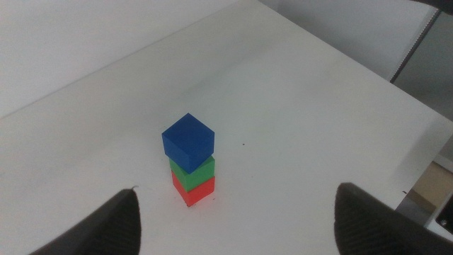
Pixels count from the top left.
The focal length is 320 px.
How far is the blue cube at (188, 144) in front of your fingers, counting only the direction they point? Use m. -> 0.277 metres
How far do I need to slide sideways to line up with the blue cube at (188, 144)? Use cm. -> left 5.3 centimetres
